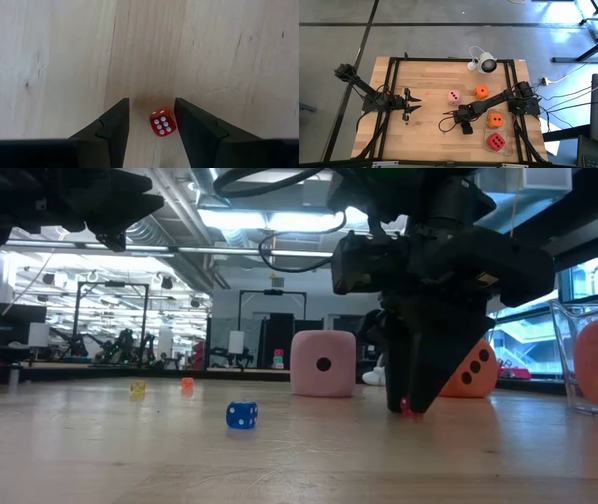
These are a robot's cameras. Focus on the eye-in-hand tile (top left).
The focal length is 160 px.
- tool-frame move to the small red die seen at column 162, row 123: right by 0 cm, down by 1 cm, back by 1 cm
